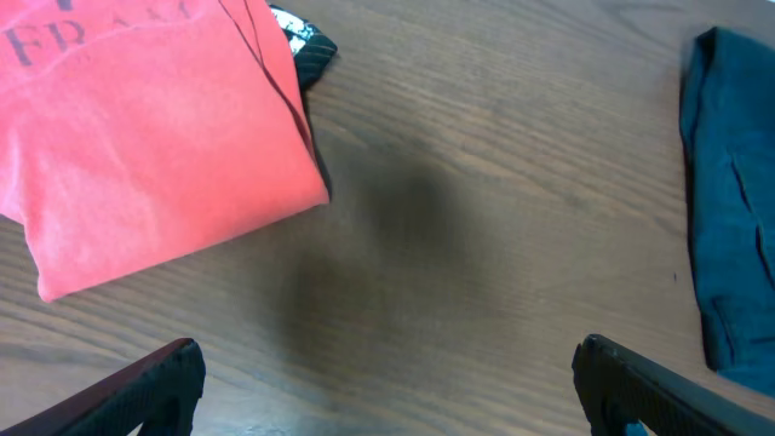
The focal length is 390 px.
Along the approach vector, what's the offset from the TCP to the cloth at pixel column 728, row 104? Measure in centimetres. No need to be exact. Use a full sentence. Depth-wise, along the approach, the cloth at pixel column 728, row 104 lies in front of the fingers by 30 cm.
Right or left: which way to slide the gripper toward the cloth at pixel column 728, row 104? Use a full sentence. To bring the tool in line with the cloth at pixel column 728, row 104, nudge it right.
